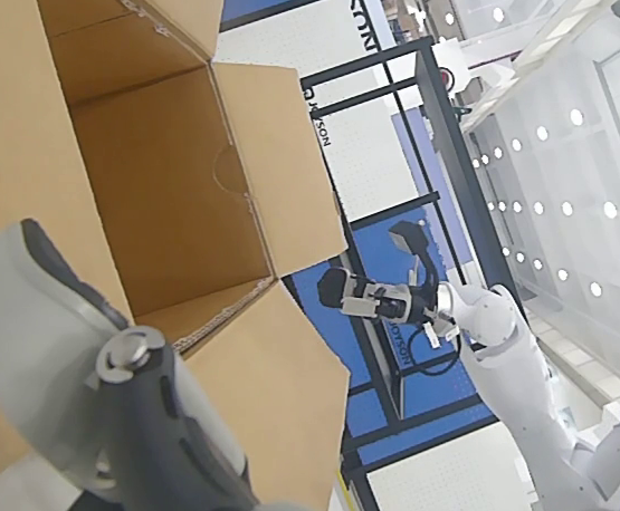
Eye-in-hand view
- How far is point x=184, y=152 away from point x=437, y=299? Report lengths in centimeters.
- 39.5 centimeters
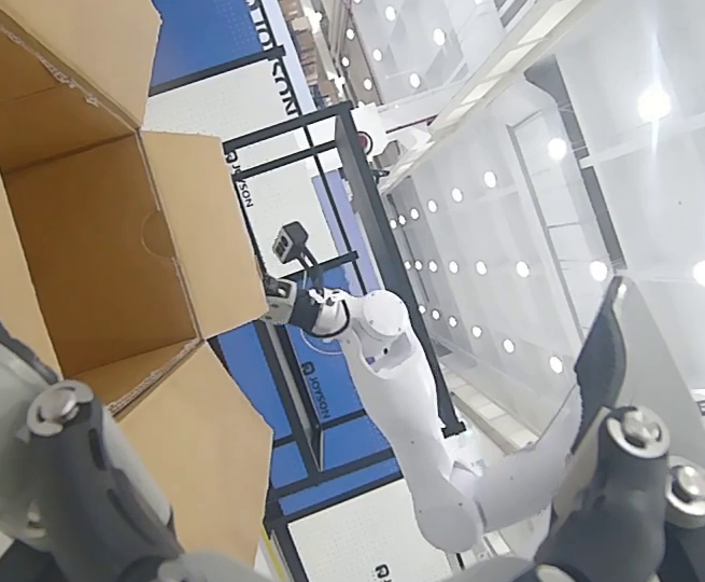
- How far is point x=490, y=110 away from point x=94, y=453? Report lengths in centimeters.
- 723.2 centimeters
